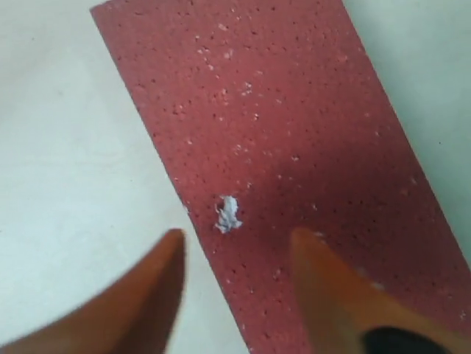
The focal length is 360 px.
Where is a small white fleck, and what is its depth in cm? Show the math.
Position in the image: (227, 214)
Endpoints: (222, 196), (230, 230)
Span in pixels = √((230 - 222)² + (230 - 196)²) = 35 px
Physical span ≈ 1.6 cm
Depth = focal length × physical span / span in pixels = 360 × 1.6 / 35 = 16.5 cm
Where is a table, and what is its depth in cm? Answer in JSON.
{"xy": [67, 184], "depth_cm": 21.6}
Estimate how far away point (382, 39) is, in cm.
24.1
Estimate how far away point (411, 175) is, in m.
0.179
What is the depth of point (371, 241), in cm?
17.4
